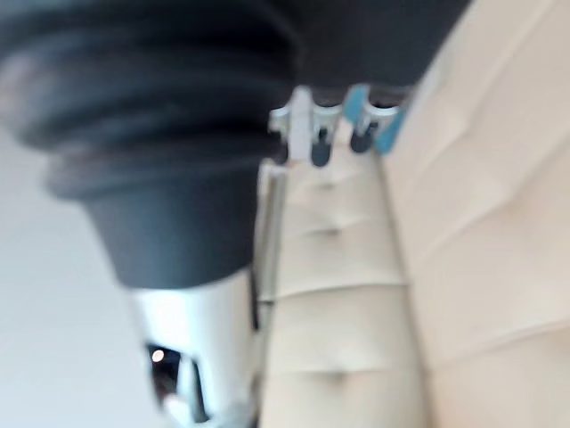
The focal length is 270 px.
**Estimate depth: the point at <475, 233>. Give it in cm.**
47.6 centimeters

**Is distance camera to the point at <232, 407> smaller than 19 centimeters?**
yes

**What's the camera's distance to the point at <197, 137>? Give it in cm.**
5.6 centimeters

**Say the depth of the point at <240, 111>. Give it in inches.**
2.1 inches

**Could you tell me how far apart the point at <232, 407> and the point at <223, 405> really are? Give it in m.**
0.005 meters

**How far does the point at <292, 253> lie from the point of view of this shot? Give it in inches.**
33.0 inches

